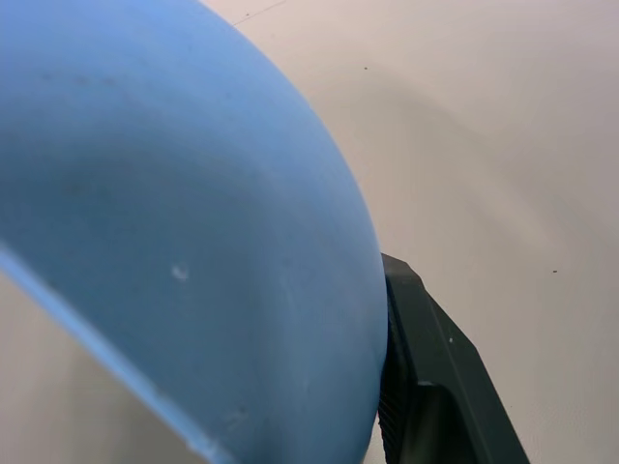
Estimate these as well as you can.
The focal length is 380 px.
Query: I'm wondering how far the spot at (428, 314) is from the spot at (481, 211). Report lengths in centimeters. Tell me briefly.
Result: My estimate is 8.6 cm.
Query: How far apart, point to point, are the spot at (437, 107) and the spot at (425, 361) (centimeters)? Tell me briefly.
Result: It's about 14.0 cm.
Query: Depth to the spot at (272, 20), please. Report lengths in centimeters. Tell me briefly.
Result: The spot at (272, 20) sits about 24.5 cm away.
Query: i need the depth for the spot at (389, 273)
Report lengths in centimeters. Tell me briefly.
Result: The depth is 7.6 cm.
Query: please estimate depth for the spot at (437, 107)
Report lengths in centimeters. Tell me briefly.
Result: Estimated at 17.2 cm.
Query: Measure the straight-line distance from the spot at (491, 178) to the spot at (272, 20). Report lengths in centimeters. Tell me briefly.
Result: roughly 17.9 cm
